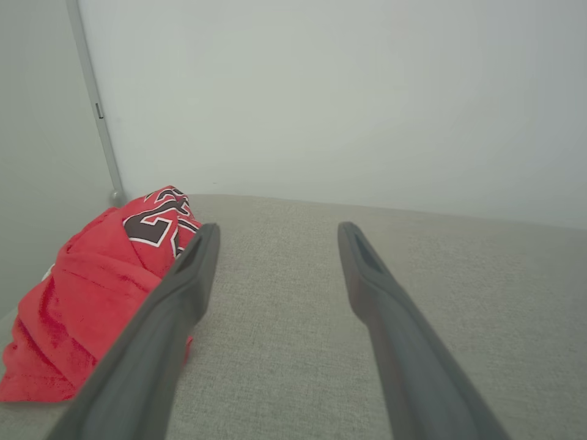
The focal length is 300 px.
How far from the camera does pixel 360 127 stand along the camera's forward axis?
623mm

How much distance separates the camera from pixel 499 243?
1.286ft

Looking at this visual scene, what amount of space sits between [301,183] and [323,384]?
52.8 cm

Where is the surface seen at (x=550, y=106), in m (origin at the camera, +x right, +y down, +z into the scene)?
(0.486, -0.216, 0.545)

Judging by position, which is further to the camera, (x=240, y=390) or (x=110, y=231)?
(x=110, y=231)

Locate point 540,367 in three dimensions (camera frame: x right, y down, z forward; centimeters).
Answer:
(19.4, 11.6, 23.1)

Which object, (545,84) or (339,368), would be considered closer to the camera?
(339,368)

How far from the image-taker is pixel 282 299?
0.957ft

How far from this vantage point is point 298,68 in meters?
0.59

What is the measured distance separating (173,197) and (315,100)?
41.5cm

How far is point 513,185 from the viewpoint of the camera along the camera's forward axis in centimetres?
62.2

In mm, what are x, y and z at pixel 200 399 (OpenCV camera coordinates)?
(-66, 127, 210)

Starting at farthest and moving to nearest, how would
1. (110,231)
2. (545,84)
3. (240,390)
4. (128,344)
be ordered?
(545,84) > (110,231) > (240,390) > (128,344)

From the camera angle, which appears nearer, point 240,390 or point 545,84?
point 240,390

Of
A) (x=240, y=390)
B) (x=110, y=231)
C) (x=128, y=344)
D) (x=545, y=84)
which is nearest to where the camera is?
(x=128, y=344)

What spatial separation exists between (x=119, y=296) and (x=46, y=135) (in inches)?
22.41

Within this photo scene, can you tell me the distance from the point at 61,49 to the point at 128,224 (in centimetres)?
57.3

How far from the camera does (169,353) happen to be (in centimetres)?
6.6

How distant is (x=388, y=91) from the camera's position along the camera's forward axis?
0.58 metres

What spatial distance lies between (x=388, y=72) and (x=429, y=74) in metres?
0.08

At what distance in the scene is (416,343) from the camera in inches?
2.52

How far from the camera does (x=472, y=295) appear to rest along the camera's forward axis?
29.9cm

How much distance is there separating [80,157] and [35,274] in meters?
0.27
